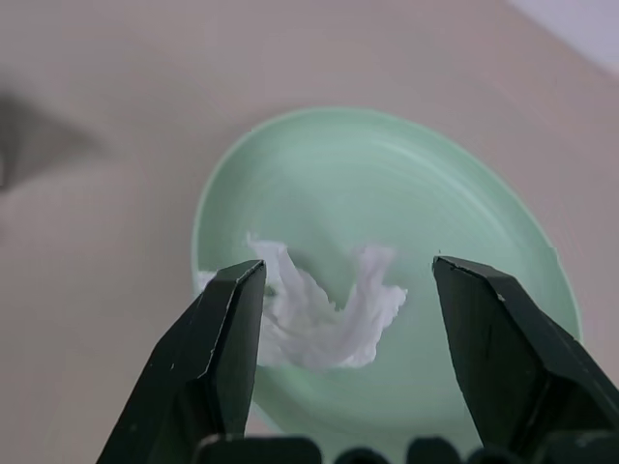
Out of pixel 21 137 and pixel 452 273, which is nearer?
pixel 452 273

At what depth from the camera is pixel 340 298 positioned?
182 millimetres

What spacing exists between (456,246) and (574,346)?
178 millimetres

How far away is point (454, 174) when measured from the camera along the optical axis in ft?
0.837

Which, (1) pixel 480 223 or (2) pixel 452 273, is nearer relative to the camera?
(2) pixel 452 273

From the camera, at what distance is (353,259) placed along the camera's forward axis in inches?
7.87

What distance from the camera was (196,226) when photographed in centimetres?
18.0

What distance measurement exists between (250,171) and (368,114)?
0.090m

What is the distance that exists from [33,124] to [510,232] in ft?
0.921

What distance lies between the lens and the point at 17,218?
0.521 feet

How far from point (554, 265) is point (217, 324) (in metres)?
0.246

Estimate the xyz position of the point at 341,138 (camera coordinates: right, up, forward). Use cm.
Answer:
(2.3, 5.6, 23.1)

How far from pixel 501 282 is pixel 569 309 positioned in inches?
7.66

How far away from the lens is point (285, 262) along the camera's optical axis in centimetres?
17.6

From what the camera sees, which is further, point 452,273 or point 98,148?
point 98,148

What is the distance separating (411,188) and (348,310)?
0.337 feet

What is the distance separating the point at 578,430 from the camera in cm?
6.0

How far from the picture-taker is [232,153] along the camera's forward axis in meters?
0.201

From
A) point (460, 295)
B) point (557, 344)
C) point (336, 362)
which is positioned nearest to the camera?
point (557, 344)

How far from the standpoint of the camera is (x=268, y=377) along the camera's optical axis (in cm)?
15.8

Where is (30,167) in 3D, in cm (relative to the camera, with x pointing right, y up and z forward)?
(-12.4, 2.9, 17.1)

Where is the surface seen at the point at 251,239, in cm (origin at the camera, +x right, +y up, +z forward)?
(-2.6, -0.4, 18.7)

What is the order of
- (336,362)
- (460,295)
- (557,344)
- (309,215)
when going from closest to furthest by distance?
1. (557,344)
2. (460,295)
3. (336,362)
4. (309,215)
